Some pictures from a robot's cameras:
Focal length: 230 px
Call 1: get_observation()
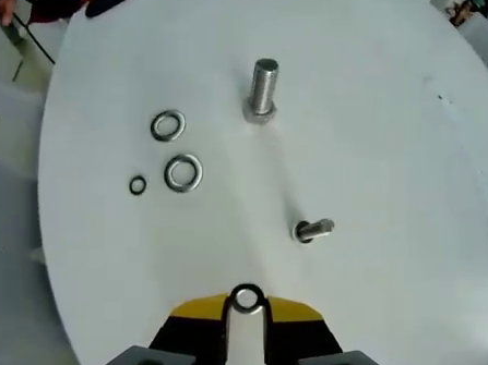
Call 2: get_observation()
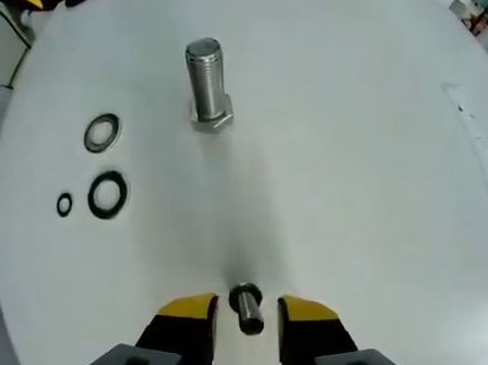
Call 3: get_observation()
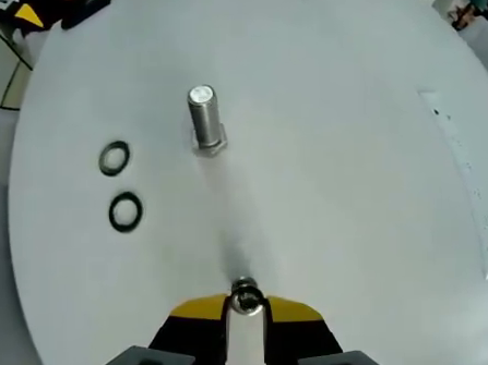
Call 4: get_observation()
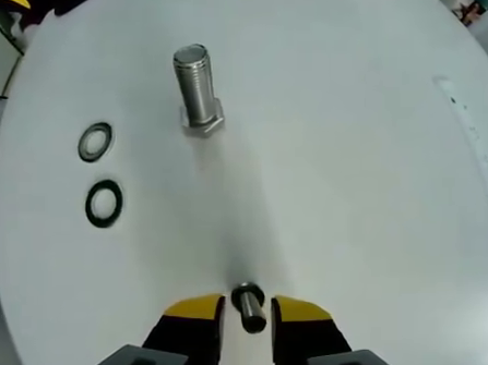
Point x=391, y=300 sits 5.1 inches from the camera.
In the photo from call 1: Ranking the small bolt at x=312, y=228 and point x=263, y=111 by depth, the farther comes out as point x=263, y=111.
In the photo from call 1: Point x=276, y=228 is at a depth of 7.5 inches.
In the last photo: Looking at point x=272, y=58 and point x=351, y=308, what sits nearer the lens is point x=351, y=308.
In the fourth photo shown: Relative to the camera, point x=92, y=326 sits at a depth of 4.6 inches.
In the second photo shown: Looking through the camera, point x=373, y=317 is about 4.9 inches away.
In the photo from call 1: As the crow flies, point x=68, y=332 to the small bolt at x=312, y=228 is 10.0 inches.
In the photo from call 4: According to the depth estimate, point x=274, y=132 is 6.5 inches from the camera.
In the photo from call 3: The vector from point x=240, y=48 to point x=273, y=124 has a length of 4.5 inches.
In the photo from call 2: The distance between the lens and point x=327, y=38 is 8.0 inches.
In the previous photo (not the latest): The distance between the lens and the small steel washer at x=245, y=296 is 4.9 inches.
